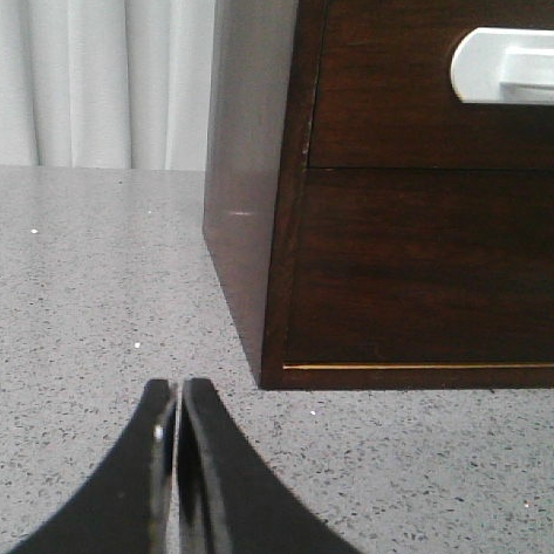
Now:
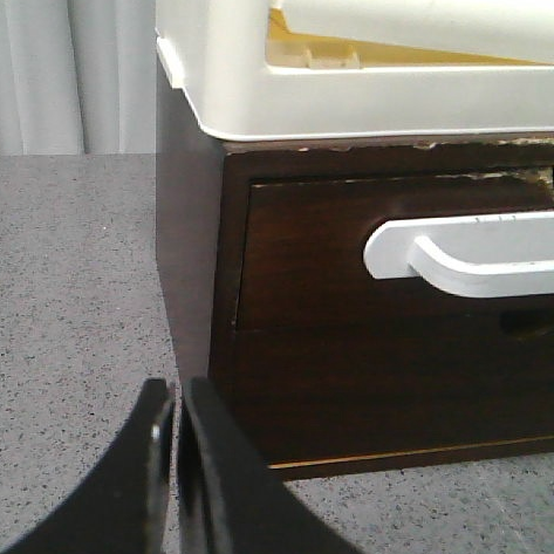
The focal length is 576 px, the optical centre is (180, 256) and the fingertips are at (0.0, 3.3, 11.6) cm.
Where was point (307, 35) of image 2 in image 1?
out of view
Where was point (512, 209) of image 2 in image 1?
out of view
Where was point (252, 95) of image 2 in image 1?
out of view
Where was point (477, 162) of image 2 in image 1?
out of view
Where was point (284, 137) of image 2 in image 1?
out of view
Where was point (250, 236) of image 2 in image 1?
[327, 35]
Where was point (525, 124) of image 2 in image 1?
out of view
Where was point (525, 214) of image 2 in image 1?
out of view
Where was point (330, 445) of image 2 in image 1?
[410, 344]
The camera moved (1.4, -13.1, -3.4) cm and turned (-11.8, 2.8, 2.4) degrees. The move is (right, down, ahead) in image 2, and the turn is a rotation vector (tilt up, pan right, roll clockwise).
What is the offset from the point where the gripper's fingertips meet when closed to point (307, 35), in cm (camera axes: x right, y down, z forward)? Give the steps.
Same point in image 1: out of view, so can't triangulate
Depth ≈ 22.2 cm
Right of the camera = (x - centre x) × depth / focal length = (307 - 180) × 22.2 / 576 = 4.9 cm
Down from the camera = (y - centre y) × depth / focal length = (35 - 256) × 22.2 / 576 = -8.5 cm
From the fingertips = (right, down, depth) - fingertips = (4.9, -8.5, 22.2) - (0.0, 3.3, 11.6) = (4.9, -11.8, 10.6) cm
Between the fingers? no
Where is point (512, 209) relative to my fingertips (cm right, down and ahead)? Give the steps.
Same point in image 1: out of view, so can't triangulate
Depth ≈ 26.3 cm
Right of the camera ≈ 15.0 cm
Down from the camera ≈ -2.1 cm
From the fingertips = (right, down, depth) - fingertips = (15.0, -2.1, 26.3) - (0.0, 3.3, 11.6) = (15.0, -5.4, 14.7) cm
Between the fingers? no
